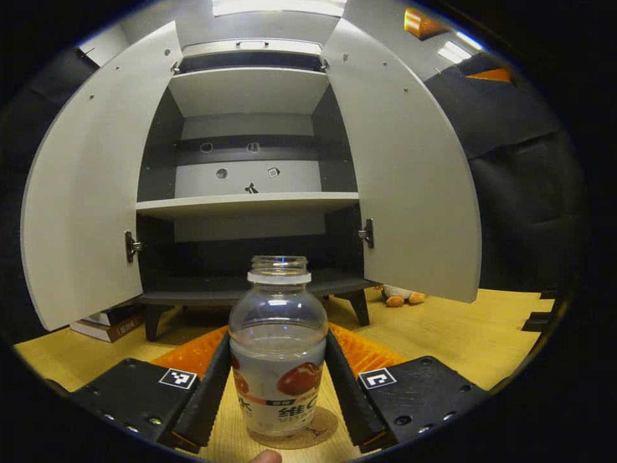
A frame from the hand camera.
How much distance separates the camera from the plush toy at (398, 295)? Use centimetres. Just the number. 49.5
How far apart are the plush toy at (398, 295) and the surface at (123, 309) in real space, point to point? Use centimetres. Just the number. 68.6
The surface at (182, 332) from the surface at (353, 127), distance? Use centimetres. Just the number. 66.2
